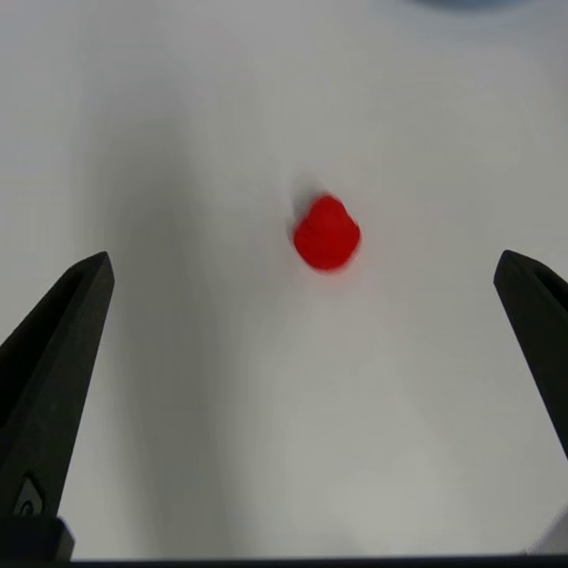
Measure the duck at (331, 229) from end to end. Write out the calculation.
True span ≈ 4.6 cm
Opposite edges: (307, 264), (346, 209)
Span in pixels = √((346 − 307)² + (264 − 209)²) = 67 px
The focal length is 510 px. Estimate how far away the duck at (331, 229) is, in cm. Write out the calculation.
Depth = focal length × true span ÷ span in pixels = 510 × 4.6 ÷ 67 = 35.0 cm
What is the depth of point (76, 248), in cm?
38.8
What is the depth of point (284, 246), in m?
0.374
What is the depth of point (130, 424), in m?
0.341
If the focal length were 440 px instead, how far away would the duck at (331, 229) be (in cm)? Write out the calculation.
Depth = focal length × true span ÷ span in pixels = 440 × 4.6 ÷ 67 = 30.2 cm
